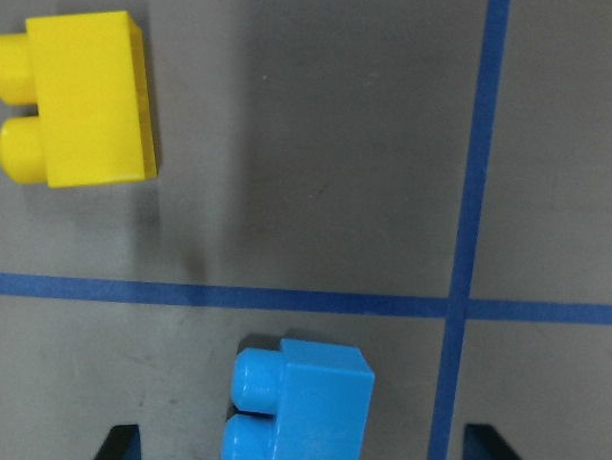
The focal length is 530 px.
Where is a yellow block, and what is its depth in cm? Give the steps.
Location: (75, 64)
Endpoints: (59, 16), (77, 185)
Apparent size = sqrt((77 - 59)^2 + (185 - 16)^2) = 170 px
True size: about 6.1 cm
Depth = focal length * true size / apparent size = 530 * 6.1 / 170 = 19.0 cm
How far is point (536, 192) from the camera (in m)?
0.241
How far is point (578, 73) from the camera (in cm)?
23.3
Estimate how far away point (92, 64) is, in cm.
19.2
